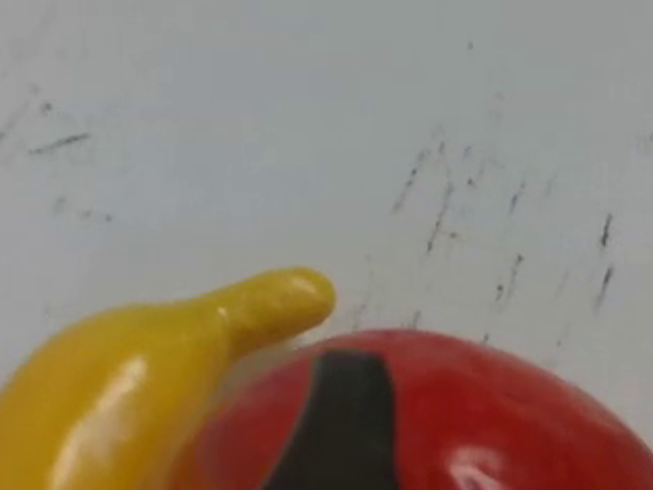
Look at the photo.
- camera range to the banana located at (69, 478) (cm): 19.8
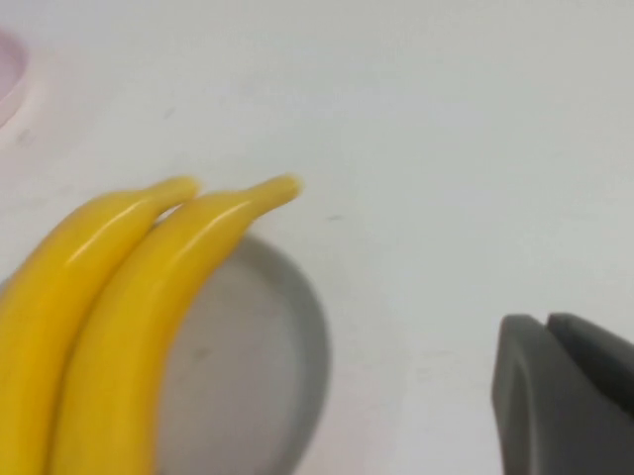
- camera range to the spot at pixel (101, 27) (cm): 56.4
